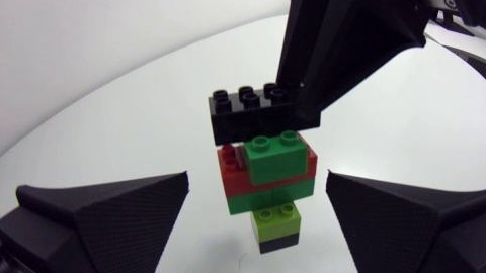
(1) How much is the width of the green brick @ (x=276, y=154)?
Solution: That'd be about 0.9 inches.
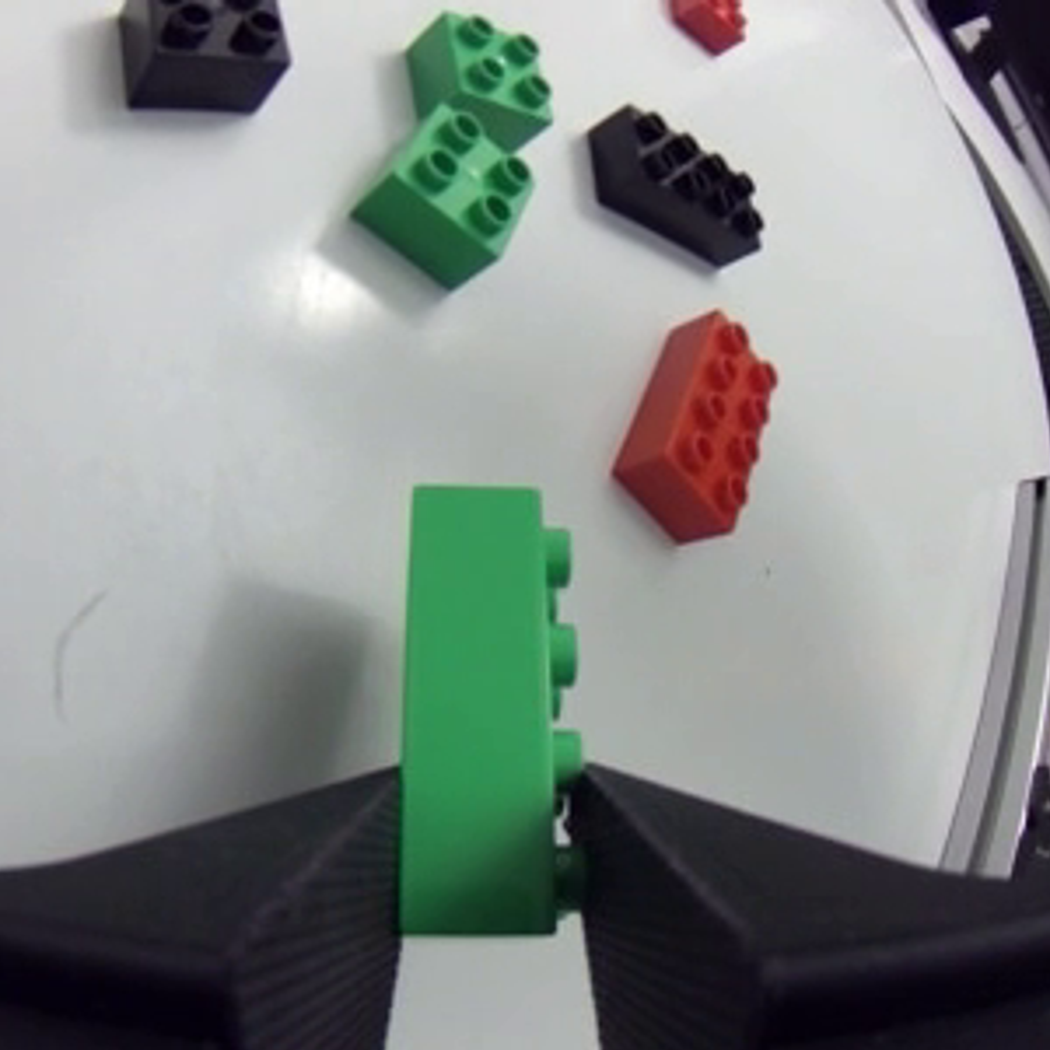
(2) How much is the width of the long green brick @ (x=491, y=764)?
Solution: That'd be about 0.8 inches.
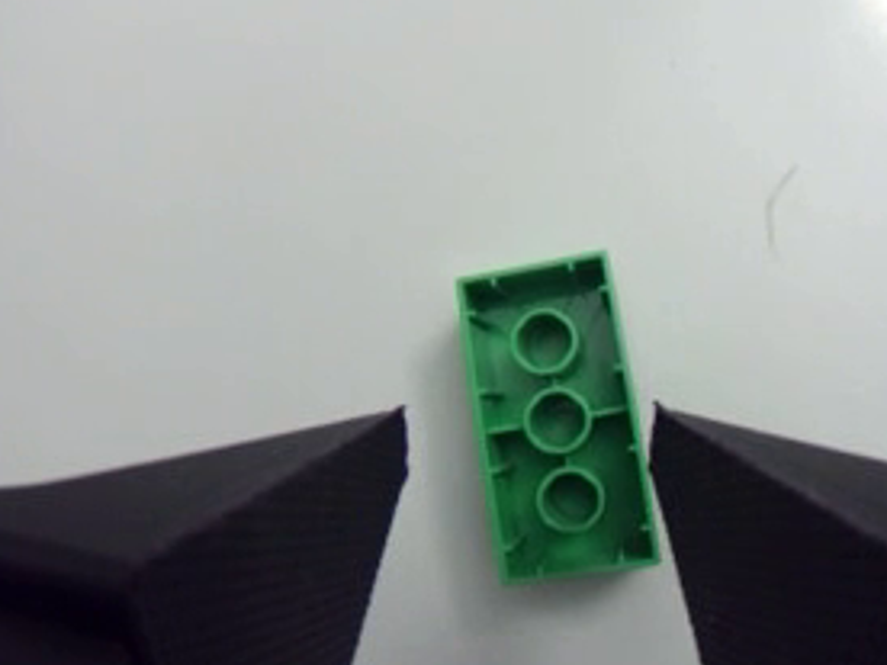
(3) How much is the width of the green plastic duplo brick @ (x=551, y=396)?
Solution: That'd be about 1.2 inches.
